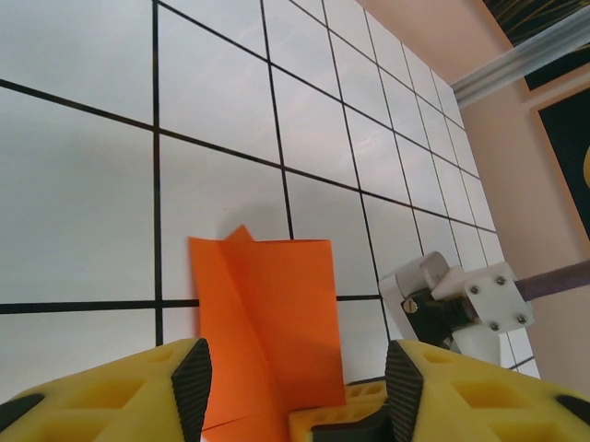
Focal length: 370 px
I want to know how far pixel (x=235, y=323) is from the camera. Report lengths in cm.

20.6

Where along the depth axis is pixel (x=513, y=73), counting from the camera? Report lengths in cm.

67.7

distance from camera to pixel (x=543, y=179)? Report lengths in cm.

63.0

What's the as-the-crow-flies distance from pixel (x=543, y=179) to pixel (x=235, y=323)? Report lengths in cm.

64.6

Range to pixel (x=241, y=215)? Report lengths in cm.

23.5

